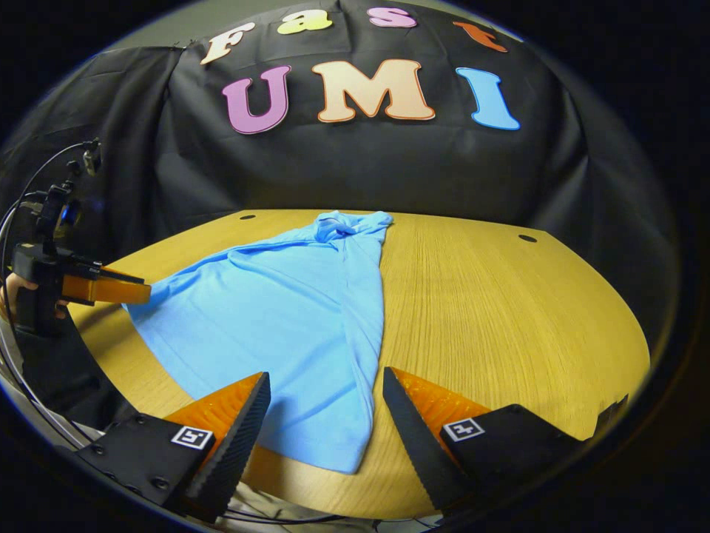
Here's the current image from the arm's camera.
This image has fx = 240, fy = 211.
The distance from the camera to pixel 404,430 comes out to 0.09 m.
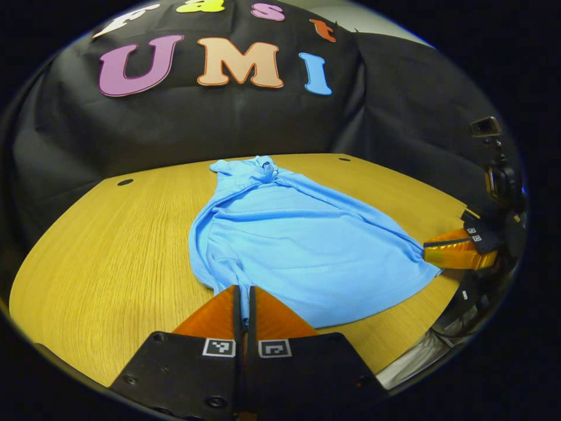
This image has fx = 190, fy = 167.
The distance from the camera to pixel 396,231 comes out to 0.22 m.
